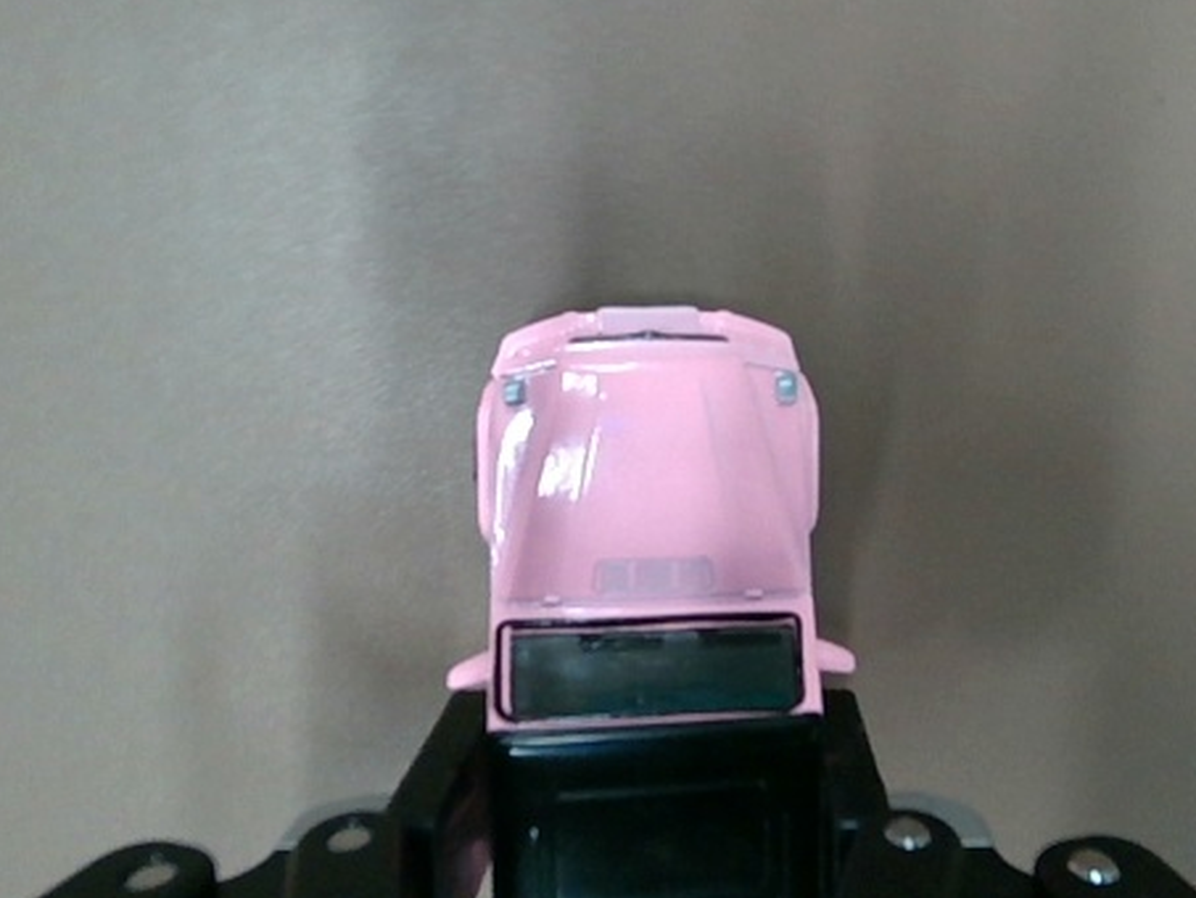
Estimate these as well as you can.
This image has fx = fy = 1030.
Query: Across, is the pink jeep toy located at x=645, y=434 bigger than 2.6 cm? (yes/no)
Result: Yes
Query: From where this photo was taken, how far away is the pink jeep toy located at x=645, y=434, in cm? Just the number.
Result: 14.5
